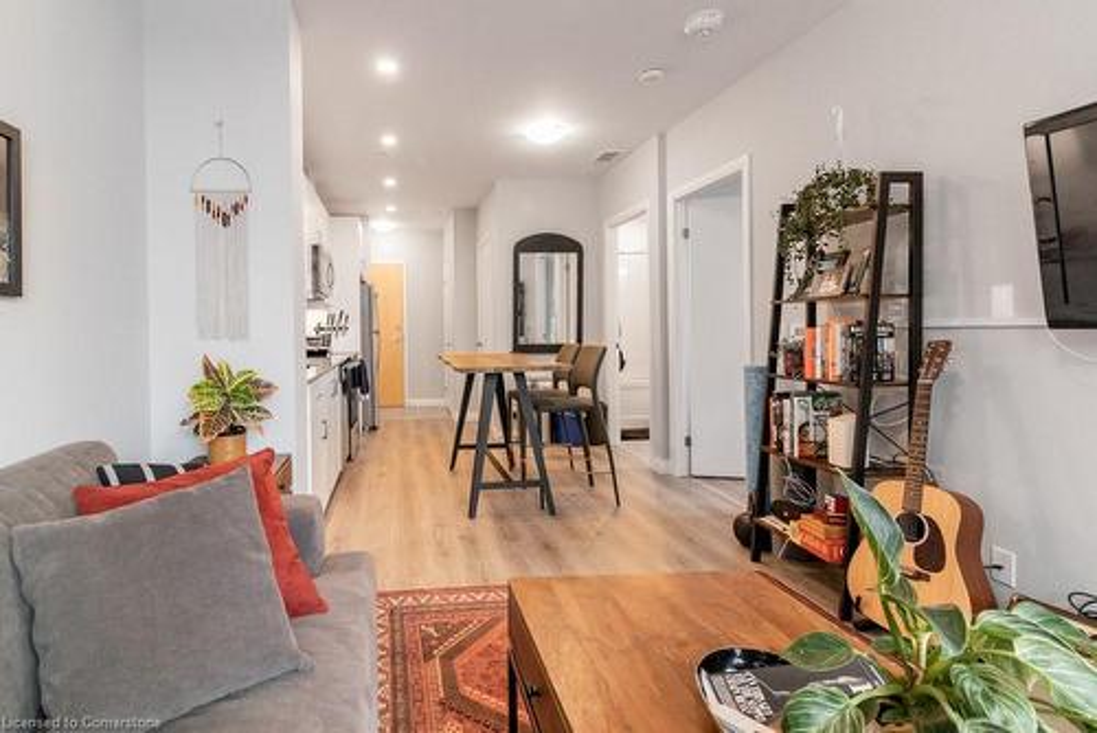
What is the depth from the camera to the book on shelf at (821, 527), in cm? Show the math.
Edge pixels: (795, 524), (848, 528)
Real size across the view ≈ 21.6 cm
Size in pixels = √((848 - 795)² + (528 - 524)²) = 53 px
Focal length ≈ 750 px
Depth = focal length · real size / size in pixels = 750 · 21.6 / 53 = 305.7 cm
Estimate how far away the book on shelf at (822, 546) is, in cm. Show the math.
Edge pixels: (793, 542), (846, 543)
Real size across the view ≈ 21.2 cm
Size in pixels = √((846 - 793)² + (543 - 542)²) = 53 px
Depth = focal length · real size / size in pixels = 750 · 21.2 / 53 = 300.0 cm
